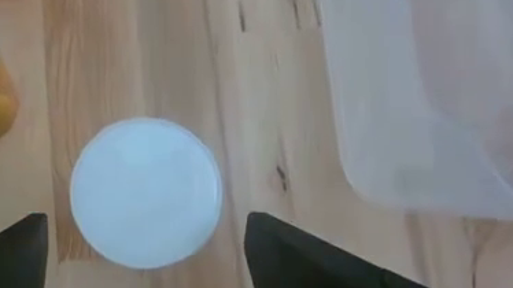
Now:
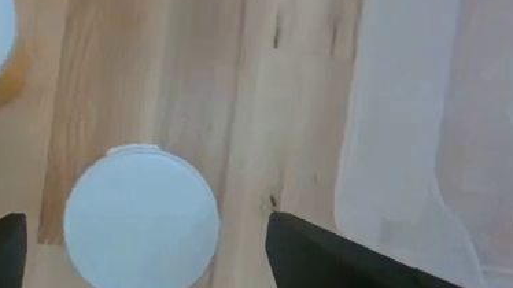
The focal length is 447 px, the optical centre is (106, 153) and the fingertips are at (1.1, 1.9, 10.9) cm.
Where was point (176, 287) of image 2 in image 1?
[190, 247]
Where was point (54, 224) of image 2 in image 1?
[71, 239]
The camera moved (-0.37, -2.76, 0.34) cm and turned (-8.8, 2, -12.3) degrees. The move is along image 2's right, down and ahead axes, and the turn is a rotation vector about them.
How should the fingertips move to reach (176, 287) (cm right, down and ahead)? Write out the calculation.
Match in image 1: (190, 247)
Lens distortion: small
Corrected for the turn = (190, 247) rotated by (8.8, -2, 12.3) degrees = (158, 191)
Parallax in y = 191 - 287 = -96 px
Pixels from centre = 191 - 153 = 38 px
Depth = (focal length · move down - pixels from centre · move ahead) / parallax = (447 · (-2.76) - 38 · 0.34) / (-96) = (-1233.72 - 12.92) / (-96) = -1246.64 / (-96) = 13.0 cm
Right of the camera = (x - centre x) · depth / focal length = (176 - 106) · 13.0 / 447 = 2.0 cm
Down from the camera = (y - centre y) · depth / focal length = (287 - 153) · 13.0 / 447 = 3.9 cm
From the fingertips = (right, down, depth) - fingertips = (2.0, 3.9, 13.0) - (1.1, 1.9, 10.9) = (0.9, 2.0, 2.1) cm
If I closed now, would that point be between the fingertips? no
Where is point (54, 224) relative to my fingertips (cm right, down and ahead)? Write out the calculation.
Match in image 1: (71, 239)
Lens distortion: small
Corrected for the turn = (71, 239) rotated by (8.8, -2, 12.3) degrees = (46, 159)
Parallax in y = 159 - 224 = -65 px
Pixels from centre = 159 - 153 = 6 px
Depth = (focal length · move down - pixels from centre · move ahead) / parallax = (447 · (-2.76) - 6 · 0.34) / (-65) = (-1233.72 - 2.04) / (-65) = -1235.76 / (-65) = 19.0 cm
Right of the camera = (x - centre x) · depth / focal length = (54 - 106) · 19.0 / 447 = -2.2 cm
Down from the camera = (y - centre y) · depth / focal length = (224 - 153) · 19.0 / 447 = 3.0 cm
From the fingertips = (right, down, depth) - fingertips = (-2.2, 3.0, 19.0) - (1.1, 1.9, 10.9) = (-3.3, 1.1, 8.1) cm
If I closed now, would that point be between the fingertips? no
